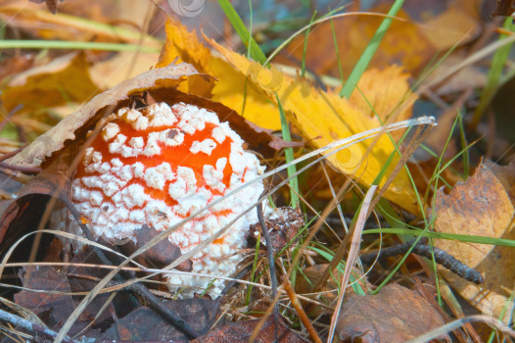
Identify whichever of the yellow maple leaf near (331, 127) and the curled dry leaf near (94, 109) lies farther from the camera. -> yellow maple leaf
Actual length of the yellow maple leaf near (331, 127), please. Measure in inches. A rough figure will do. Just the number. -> 4
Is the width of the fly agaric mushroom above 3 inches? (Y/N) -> N
